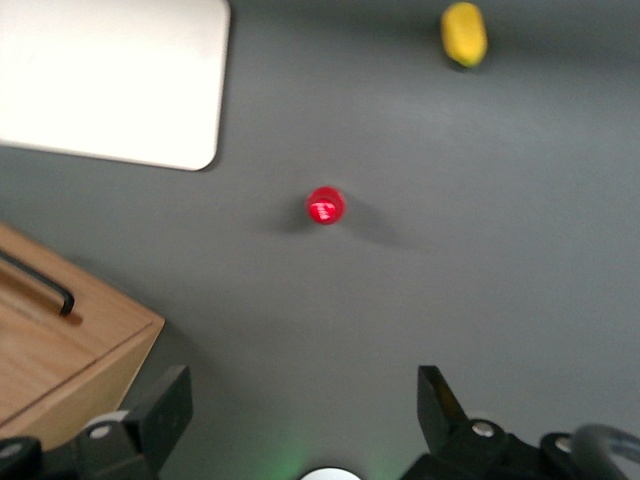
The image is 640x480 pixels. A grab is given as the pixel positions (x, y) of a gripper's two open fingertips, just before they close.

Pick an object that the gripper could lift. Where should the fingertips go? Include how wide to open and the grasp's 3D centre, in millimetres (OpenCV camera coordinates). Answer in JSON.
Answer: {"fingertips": [[322, 190], [330, 231]], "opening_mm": 53, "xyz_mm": [2, -38, 492]}

